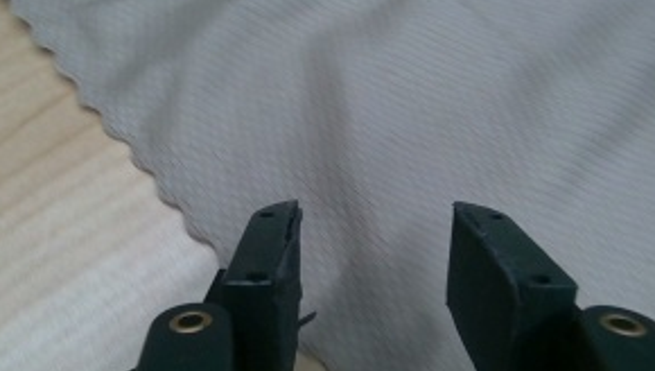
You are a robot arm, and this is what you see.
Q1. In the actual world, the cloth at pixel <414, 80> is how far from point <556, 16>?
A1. 6.0 centimeters

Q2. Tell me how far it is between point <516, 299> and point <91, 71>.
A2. 14.0 centimeters

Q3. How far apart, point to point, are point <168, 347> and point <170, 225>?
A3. 7.2 centimeters

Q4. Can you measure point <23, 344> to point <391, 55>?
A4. 13.2 centimeters

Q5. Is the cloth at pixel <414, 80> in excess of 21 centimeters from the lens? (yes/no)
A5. No

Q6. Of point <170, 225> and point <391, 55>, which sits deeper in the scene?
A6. Point <391, 55>

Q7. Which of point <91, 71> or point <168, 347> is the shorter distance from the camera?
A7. Point <168, 347>

